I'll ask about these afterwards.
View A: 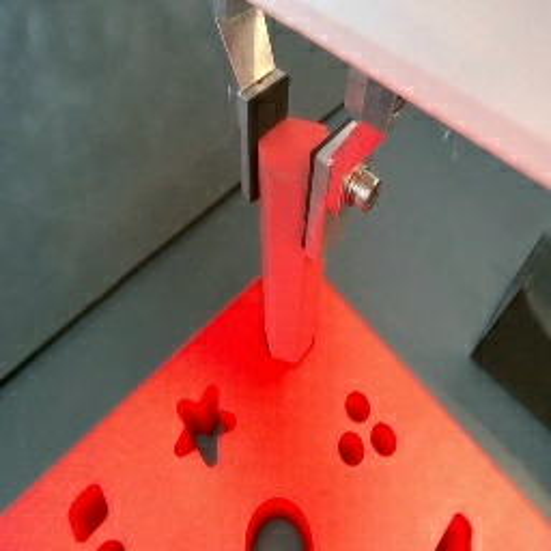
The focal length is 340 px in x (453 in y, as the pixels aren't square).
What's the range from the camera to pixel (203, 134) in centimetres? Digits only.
33.4
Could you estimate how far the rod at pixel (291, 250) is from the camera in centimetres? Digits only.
14.5
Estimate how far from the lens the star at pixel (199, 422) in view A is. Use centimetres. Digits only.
22.1
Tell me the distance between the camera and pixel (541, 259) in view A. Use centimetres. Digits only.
28.5
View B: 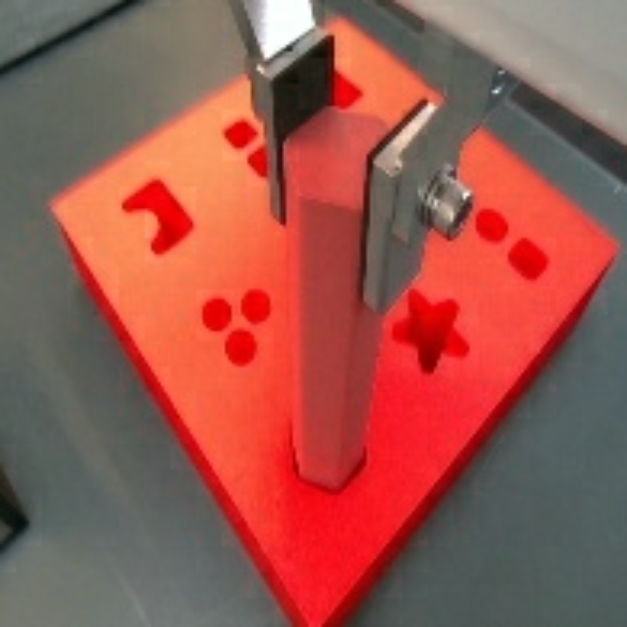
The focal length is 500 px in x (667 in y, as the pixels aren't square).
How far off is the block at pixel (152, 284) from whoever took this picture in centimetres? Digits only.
25.5
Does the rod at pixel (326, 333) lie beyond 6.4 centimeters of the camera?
yes
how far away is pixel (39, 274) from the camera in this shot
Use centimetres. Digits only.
32.2
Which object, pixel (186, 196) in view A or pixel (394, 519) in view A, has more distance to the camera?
pixel (186, 196) in view A
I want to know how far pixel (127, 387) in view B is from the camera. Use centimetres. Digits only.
28.5
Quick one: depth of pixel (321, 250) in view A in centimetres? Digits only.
13.0
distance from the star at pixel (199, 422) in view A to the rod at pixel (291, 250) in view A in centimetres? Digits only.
12.4
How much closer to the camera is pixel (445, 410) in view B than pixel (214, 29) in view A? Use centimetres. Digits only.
11.0
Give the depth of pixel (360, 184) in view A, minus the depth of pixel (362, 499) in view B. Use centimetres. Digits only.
-9.8
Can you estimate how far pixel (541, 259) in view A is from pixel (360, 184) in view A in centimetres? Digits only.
27.0
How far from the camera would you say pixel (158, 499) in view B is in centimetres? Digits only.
25.5
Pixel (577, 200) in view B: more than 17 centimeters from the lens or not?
yes
